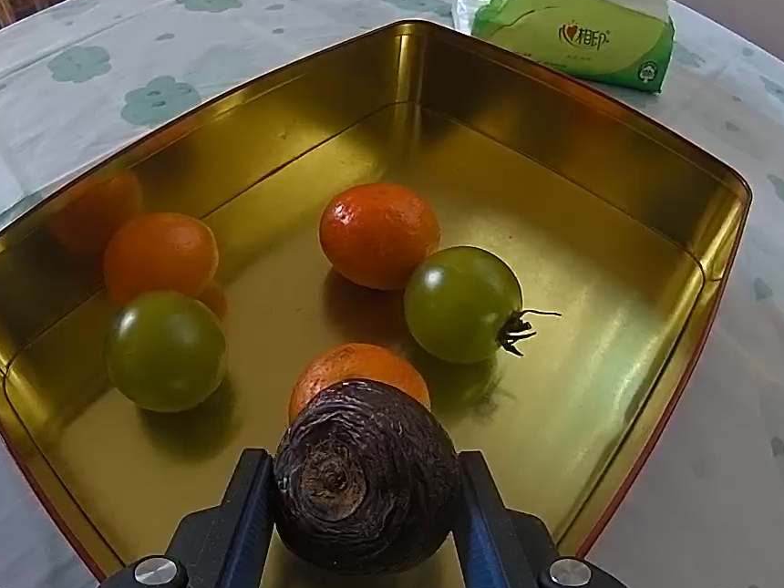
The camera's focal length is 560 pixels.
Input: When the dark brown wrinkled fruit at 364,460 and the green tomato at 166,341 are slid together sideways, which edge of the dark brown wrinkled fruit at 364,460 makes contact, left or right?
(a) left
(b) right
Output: (a) left
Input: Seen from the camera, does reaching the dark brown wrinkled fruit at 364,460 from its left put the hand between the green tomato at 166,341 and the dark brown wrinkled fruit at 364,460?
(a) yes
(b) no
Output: (a) yes
